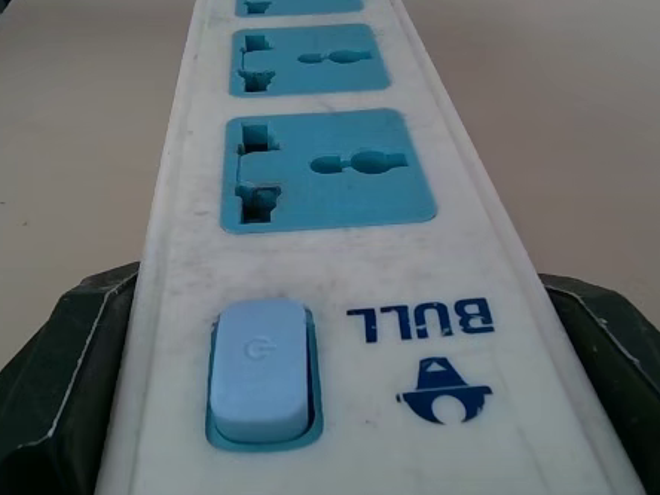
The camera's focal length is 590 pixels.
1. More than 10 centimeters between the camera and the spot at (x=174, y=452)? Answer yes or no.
no
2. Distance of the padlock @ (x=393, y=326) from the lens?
not in frame
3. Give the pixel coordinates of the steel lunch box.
not found
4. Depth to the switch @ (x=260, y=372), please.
6.5 centimeters
